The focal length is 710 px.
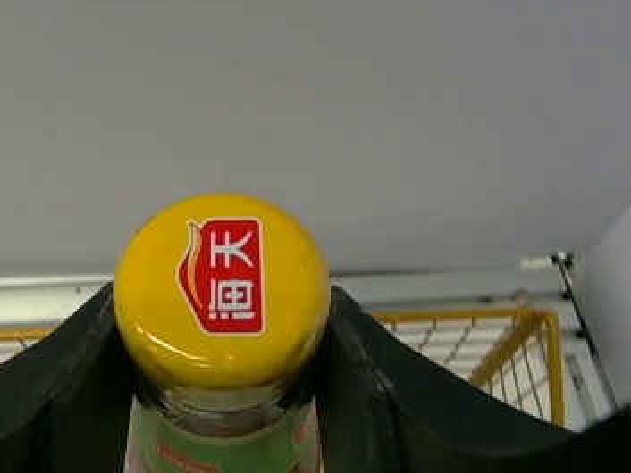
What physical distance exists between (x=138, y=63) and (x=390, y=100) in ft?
0.43

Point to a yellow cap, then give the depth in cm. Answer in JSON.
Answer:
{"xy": [222, 284], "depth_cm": 10.5}

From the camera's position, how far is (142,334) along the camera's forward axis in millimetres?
99

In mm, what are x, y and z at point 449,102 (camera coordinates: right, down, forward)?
(69, -70, 375)

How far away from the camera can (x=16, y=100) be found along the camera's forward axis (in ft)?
1.06

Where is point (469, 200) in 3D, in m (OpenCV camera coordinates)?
(0.097, -0.023, 0.465)

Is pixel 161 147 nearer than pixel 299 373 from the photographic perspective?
No

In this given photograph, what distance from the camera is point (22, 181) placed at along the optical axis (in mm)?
380

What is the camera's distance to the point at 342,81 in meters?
0.35

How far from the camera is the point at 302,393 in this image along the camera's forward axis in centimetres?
8.8

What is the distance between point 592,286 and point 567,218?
0.228ft

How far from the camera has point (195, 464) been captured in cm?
11.9

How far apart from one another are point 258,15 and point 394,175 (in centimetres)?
15.7

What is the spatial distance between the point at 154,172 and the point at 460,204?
0.652ft

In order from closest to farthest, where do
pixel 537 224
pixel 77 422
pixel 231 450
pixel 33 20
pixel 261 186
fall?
1. pixel 77 422
2. pixel 231 450
3. pixel 33 20
4. pixel 261 186
5. pixel 537 224

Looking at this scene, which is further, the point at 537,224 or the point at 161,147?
the point at 537,224

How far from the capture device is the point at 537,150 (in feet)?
1.40

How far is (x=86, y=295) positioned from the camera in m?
0.48
